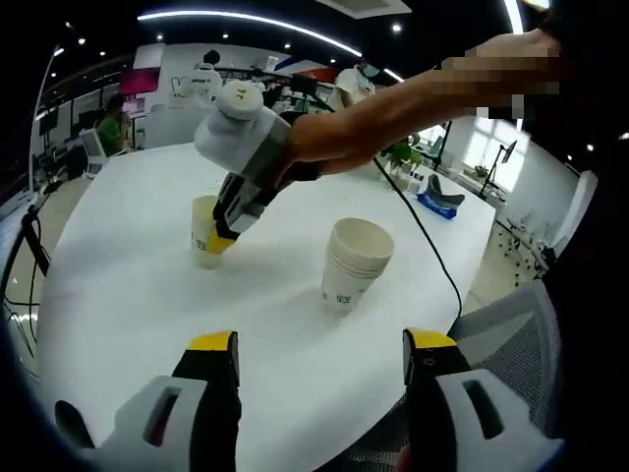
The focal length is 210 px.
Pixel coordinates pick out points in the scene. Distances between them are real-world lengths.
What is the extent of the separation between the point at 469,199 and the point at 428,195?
83.4 centimetres

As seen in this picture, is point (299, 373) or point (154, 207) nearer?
point (299, 373)

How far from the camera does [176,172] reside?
532mm

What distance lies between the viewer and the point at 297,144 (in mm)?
174

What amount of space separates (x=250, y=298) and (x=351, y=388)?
0.570 ft

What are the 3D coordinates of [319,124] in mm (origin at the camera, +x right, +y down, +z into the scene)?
(0, -101, 169)

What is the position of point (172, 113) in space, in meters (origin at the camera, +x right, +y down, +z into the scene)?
(-0.738, -0.614, 0.708)

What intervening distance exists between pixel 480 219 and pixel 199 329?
121.1 cm

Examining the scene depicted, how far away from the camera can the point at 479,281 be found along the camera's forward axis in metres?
1.84

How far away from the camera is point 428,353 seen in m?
0.08

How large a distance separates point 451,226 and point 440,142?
1850 mm

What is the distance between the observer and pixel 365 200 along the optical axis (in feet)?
2.06

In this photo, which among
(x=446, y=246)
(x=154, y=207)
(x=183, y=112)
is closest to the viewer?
(x=154, y=207)

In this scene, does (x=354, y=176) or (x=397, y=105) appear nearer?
(x=397, y=105)

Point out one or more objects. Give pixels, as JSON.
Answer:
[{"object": "table", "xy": [139, 285]}]

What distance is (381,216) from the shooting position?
22.01 inches

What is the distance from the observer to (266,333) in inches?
8.88

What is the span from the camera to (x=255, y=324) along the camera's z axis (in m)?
0.23
